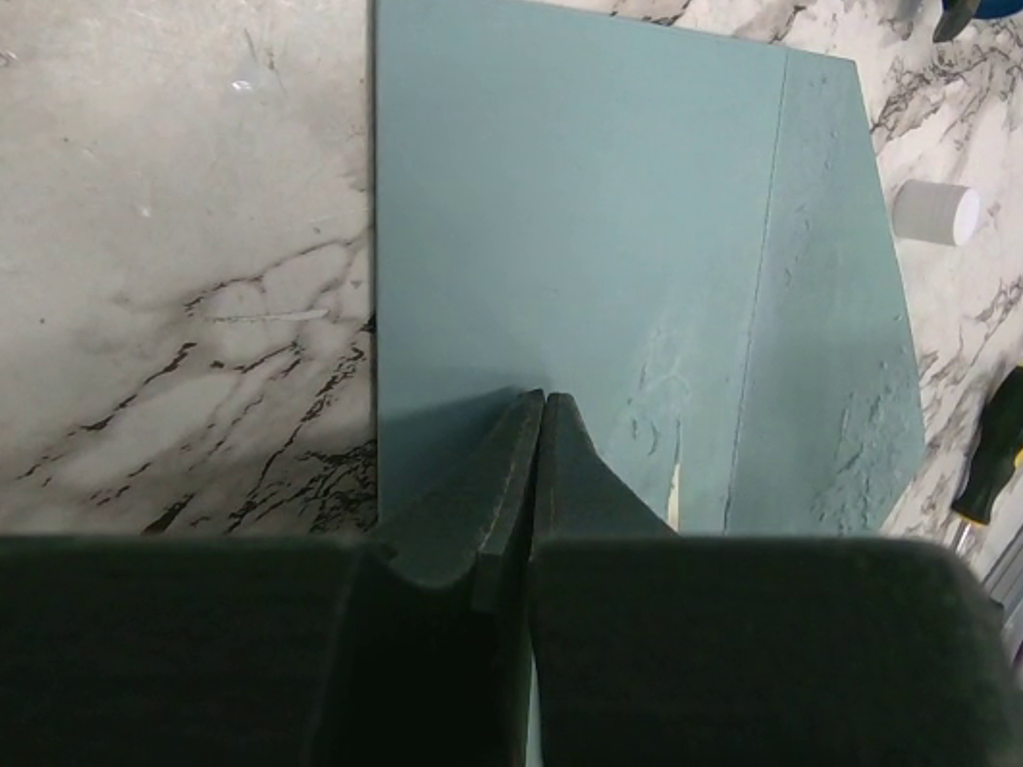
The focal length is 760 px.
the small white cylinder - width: 1.9 cm
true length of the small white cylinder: 2.7 cm
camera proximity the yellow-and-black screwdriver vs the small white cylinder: the small white cylinder
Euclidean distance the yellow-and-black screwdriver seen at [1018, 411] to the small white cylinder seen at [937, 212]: 17.7 cm
